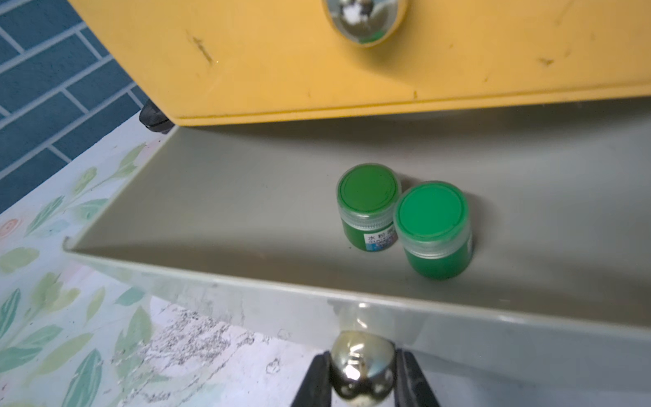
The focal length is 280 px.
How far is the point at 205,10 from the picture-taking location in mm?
96

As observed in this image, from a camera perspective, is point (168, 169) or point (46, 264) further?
point (46, 264)

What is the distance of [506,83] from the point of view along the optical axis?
82 millimetres

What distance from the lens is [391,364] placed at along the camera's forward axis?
83 mm

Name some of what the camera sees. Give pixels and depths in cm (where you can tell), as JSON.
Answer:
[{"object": "bottom knob", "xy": [361, 370], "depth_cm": 8.1}, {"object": "yellow drawer", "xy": [512, 36], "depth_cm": 7.3}, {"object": "grey bottom drawer", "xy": [234, 206]}]

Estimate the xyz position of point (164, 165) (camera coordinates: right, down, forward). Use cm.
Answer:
(-7.6, -1.7, 14.4)

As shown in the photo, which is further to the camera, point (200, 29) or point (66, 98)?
point (66, 98)

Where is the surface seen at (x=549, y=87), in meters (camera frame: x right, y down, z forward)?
(0.070, -0.034, 0.079)

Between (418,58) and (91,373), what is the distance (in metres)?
0.26

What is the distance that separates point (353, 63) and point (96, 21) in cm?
9.7

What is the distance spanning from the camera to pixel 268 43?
0.10m

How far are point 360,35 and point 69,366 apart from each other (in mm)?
268

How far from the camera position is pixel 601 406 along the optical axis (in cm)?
10.6

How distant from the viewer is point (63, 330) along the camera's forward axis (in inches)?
8.95

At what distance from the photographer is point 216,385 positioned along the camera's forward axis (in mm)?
167

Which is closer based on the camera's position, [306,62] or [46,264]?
[306,62]

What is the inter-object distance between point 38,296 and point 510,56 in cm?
36.2

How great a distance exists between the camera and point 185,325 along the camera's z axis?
0.644 ft
